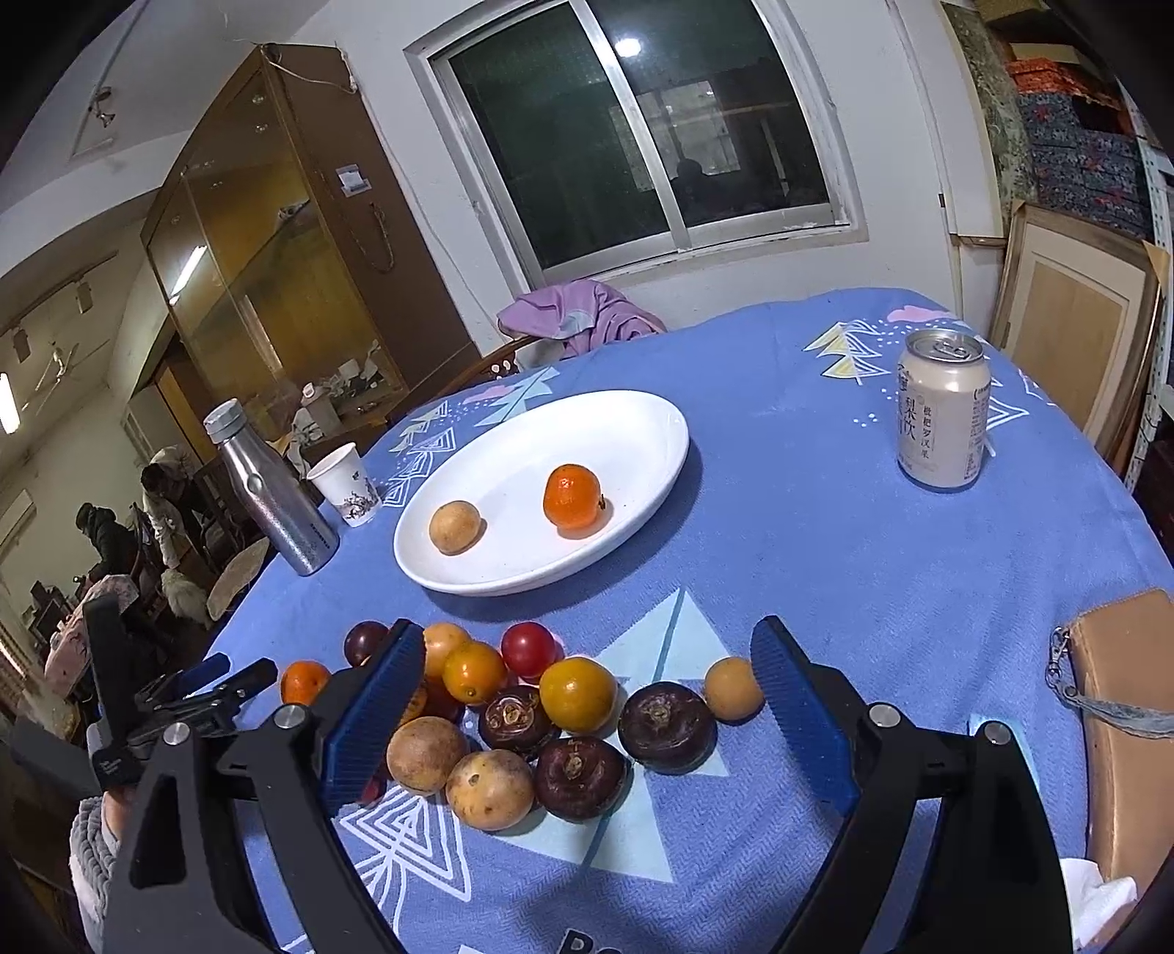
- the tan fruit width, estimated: 4.6 cm.
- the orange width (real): 4.1 cm.
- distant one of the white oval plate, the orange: The white oval plate.
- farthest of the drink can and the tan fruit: The tan fruit.
